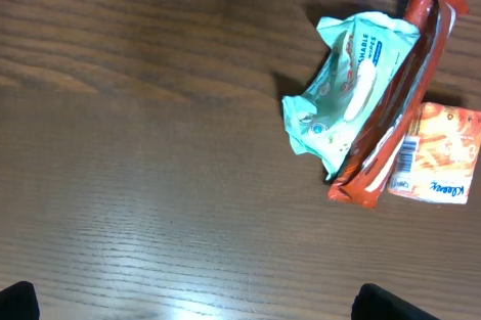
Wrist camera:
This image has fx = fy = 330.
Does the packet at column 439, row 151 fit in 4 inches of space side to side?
Yes.
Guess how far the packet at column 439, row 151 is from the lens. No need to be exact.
Maybe 10 inches.
